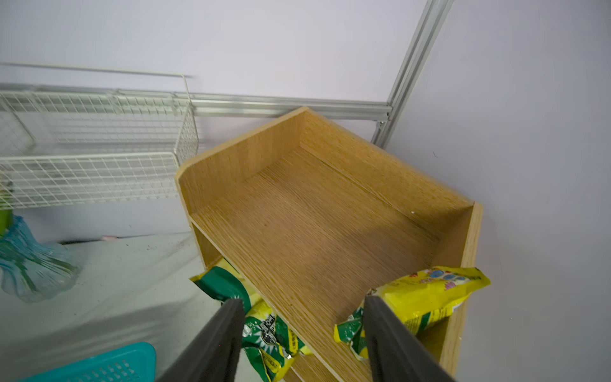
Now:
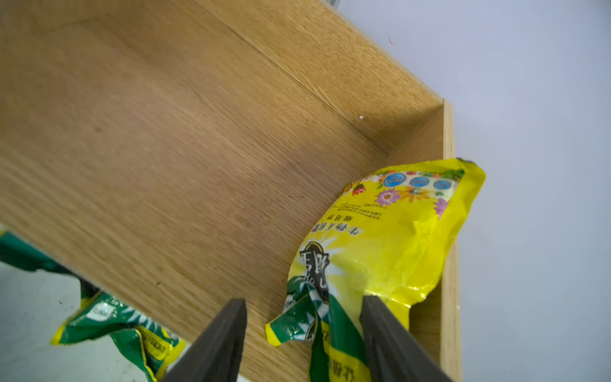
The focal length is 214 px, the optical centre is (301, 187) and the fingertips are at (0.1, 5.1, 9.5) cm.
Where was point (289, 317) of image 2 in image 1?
[348, 326]
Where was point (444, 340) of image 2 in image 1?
[445, 350]
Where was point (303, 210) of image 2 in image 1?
[369, 276]
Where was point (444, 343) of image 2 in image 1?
[444, 351]
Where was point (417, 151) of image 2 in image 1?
[454, 240]
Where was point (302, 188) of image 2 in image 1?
[368, 262]
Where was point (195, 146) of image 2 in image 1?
[305, 233]
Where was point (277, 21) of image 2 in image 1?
[350, 158]
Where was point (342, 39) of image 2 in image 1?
[391, 167]
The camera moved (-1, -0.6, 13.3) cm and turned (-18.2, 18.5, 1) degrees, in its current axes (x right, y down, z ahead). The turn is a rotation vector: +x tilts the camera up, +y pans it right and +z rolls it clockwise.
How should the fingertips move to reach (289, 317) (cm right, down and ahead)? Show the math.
Same point in image 1: (348, 326)
Lens distortion: small, but non-square pixels can throw off triangulation
Estimated depth ≈ 11.8 cm
Right of the camera ≈ -0.7 cm
Down from the camera ≈ 6.7 cm
From the fingertips = (right, down, depth) − fingertips = (-0.7, 6.7, 11.8) − (0.1, 5.1, 9.5) = (-0.8, 1.6, 2.3) cm
Would closing now pinch that exact spot? no
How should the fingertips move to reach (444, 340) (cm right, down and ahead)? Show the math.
Same point in image 1: (445, 350)
Lens distortion: small
Corrected for the turn = (445, 350) rotated by (18.2, -18.5, -1) degrees = (348, 247)
Parallax in x = 348 − 444 = -96 px
Pixels from centre = 348 − 301 = 47 px
Depth = (focal length × move right − pixels from centre × move ahead) ÷ parallax = (214 × (-1) − 47 × 13.3) ÷ (-96) = (-214 − 625.1) ÷ (-96) = -839.1 ÷ (-96) = 8.7 cm
Right of the camera ≈ 5.8 cm
Down from the camera ≈ 5.8 cm
From the fingertips = (right, down, depth) − fingertips = (5.8, 5.8, 8.7) − (0.1, 5.1, 9.5) = (5.7, 0.7, -0.8) cm
Would closing now pinch that exact spot? no
